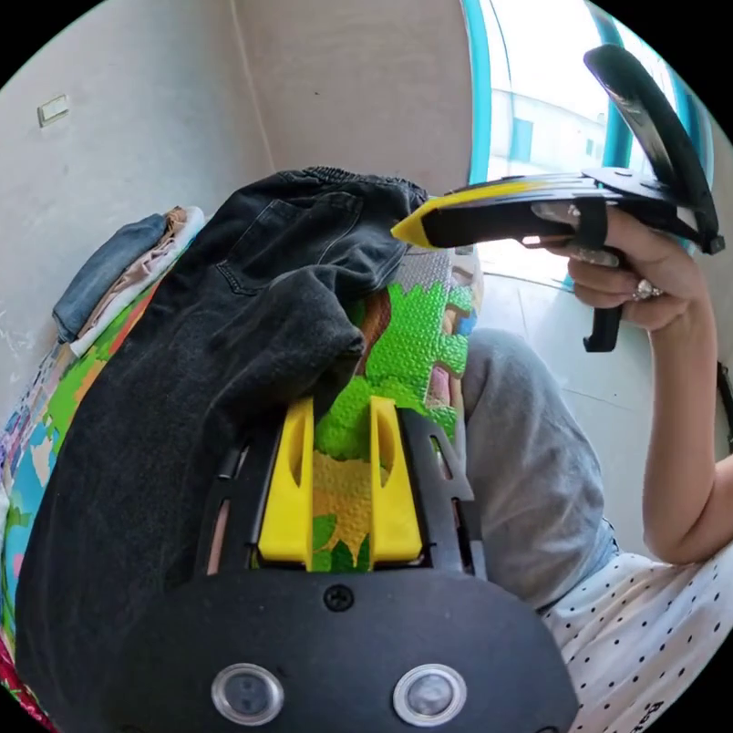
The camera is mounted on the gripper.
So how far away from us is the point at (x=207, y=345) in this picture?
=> around 252 mm
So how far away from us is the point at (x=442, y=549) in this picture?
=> around 57 mm
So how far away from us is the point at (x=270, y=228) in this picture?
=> around 399 mm
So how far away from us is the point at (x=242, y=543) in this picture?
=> around 53 mm
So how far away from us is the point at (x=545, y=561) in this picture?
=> around 242 mm
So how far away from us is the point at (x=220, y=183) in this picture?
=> around 1089 mm
